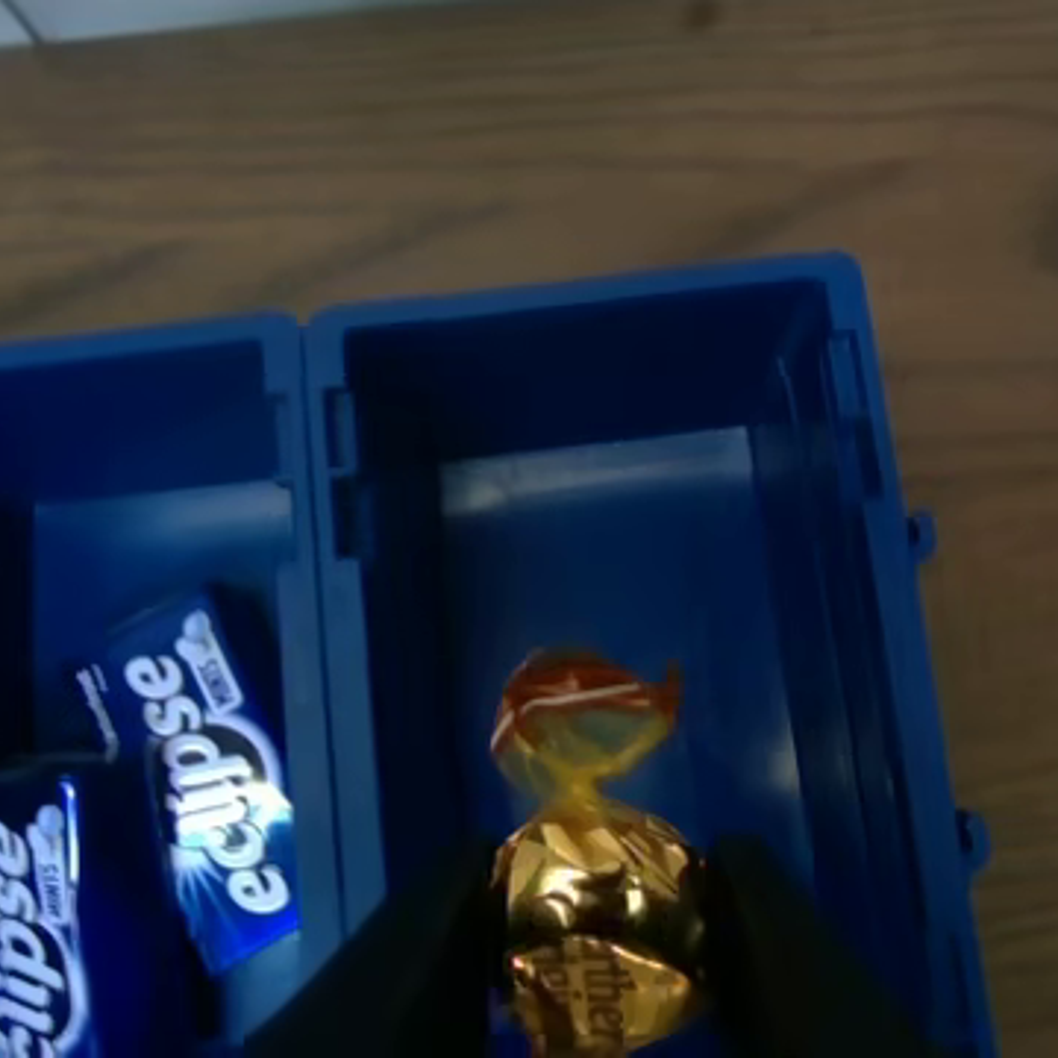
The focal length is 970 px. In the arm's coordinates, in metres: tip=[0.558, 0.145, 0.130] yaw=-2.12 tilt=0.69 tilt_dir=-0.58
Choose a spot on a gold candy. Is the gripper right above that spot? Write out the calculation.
Gold candy: pixel (598, 880)
Spot straight below the gripper: (618, 833)
Offset right in the image ≈ -0.001 m
Offset up in the image ≈ -0.002 m
Image right, in the arm's axes = (cos(yaw), sin(yaw)) = (cos(-2.12), sin(-2.12)) = (-0.522, -0.853)
Image up, in the arm's axes = (-sin(yaw), cos(yaw)) = (0.853, -0.522)
Move = offset right × image right + offset up × image up = -0.001 × (-0.522, -0.853) + (-0.002) × (0.853, -0.522) = (-0.001, 0.002) m
Goal = tip + move = (0.558, 0.145) + (-0.001, 0.002) = (0.557, 0.147) m
Distance to move = √((-0.001)² + 0.002²) = 0.002 m
Lined up (within 0.02 m)? 0.002 < 0.02, so yes
